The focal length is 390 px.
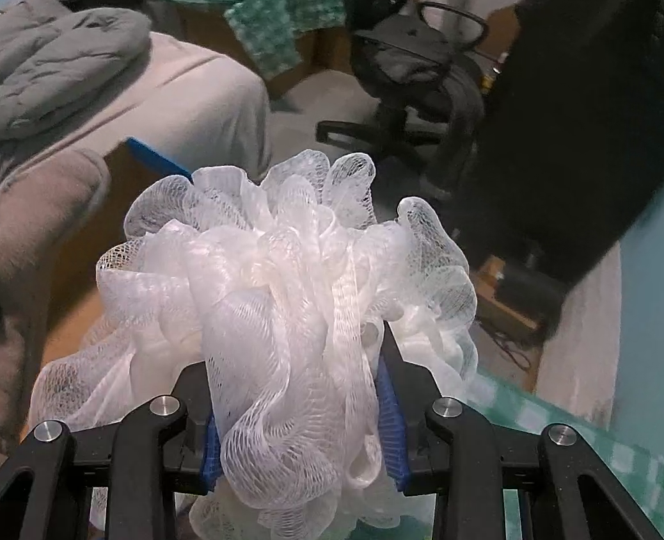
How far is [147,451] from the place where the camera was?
62 mm

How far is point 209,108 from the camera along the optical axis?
947 millimetres

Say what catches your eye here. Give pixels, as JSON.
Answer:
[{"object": "white mesh bath pouf", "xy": [284, 282]}]

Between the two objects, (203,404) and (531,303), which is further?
(531,303)

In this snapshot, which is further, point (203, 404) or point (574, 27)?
point (574, 27)

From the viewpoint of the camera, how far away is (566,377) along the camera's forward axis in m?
0.891

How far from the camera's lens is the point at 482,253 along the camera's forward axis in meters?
1.232

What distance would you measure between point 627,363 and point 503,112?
0.649m

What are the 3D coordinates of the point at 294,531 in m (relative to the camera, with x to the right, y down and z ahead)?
(-0.009, 0.073, 0.092)

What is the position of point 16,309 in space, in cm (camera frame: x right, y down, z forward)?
(-14.9, 2.3, 14.3)

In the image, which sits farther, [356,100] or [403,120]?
[356,100]

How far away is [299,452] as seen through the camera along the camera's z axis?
8.7cm

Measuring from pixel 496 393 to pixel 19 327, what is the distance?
0.374 metres

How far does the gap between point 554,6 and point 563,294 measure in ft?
2.595

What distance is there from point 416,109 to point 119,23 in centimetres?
90.7

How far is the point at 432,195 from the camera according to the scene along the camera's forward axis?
1.292 meters

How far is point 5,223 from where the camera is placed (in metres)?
0.144

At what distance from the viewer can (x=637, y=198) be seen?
0.778 meters
